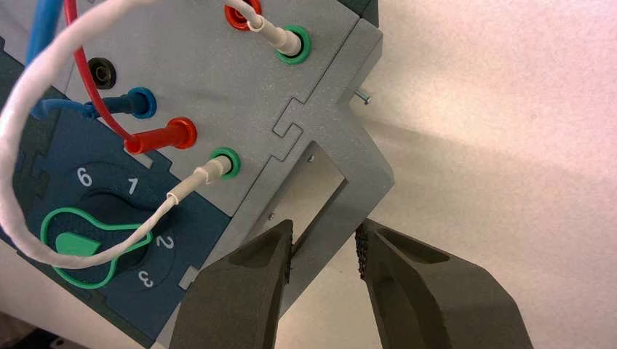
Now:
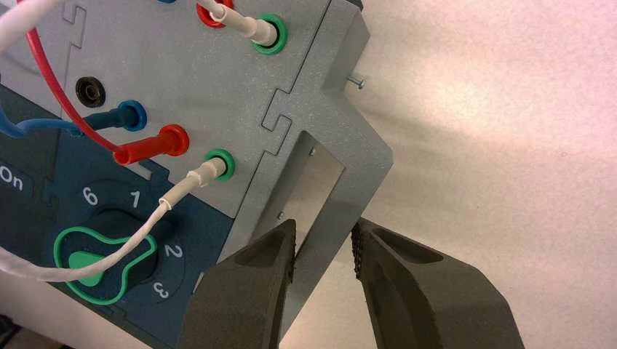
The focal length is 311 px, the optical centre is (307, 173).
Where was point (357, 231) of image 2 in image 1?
on the gripper
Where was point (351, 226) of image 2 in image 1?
on the gripper
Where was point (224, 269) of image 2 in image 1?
on the gripper
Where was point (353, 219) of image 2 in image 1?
on the gripper
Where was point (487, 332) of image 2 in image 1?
on the gripper
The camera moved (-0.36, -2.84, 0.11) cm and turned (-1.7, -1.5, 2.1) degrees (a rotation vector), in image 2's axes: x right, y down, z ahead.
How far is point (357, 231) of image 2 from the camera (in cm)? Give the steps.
Same point in image 1: it moves with the camera, so can't triangulate
Depth by eye ≈ 12.4 cm
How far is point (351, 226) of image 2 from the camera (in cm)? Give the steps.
Same point in image 1: it moves with the camera, so can't triangulate
Depth by eye ≈ 11.8 cm
